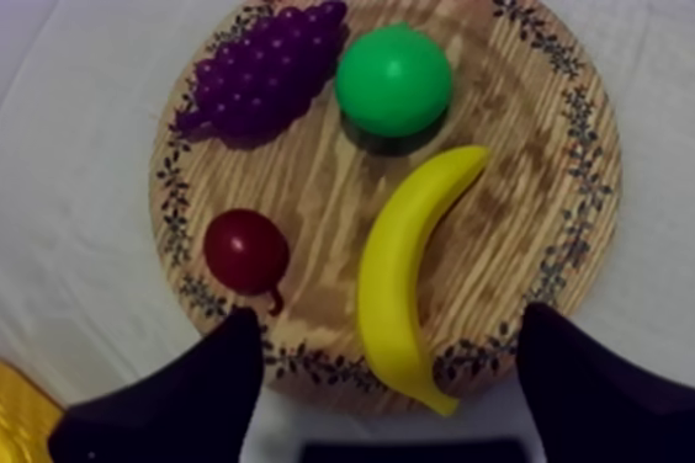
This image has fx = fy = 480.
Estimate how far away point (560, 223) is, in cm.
28.1
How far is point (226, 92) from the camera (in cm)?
29.7
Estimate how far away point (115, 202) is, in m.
0.36
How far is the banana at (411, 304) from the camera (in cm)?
28.3
